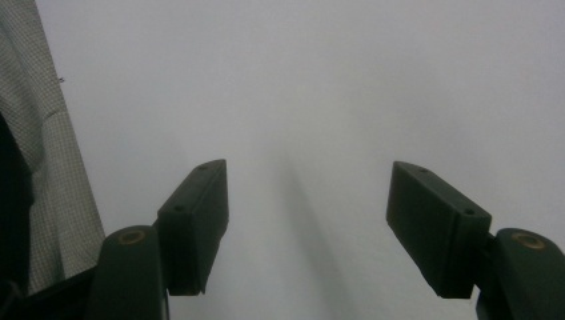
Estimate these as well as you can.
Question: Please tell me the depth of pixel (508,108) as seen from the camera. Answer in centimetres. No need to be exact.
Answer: Pixel (508,108) is at a depth of 18 centimetres.

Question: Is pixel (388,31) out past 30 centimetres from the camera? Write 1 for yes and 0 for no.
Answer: 0

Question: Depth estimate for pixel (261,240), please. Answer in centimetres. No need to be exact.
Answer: The depth at pixel (261,240) is 16 centimetres.

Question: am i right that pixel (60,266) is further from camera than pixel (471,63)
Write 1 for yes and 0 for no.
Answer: 1

